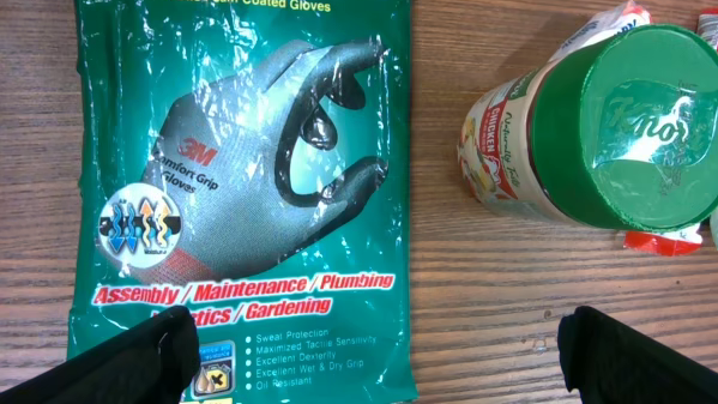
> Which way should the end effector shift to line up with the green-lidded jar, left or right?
right
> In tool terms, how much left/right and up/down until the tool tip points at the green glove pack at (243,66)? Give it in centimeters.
Move the gripper 6 cm left and 5 cm up.
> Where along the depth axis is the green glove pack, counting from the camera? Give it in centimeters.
16 cm from the camera.
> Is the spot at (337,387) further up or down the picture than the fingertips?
In the picture, the spot at (337,387) appears further down.
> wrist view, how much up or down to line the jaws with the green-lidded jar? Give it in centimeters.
Move 3 cm up.
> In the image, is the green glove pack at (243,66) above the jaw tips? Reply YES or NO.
YES.
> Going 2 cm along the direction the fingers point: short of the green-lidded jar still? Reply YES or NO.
YES
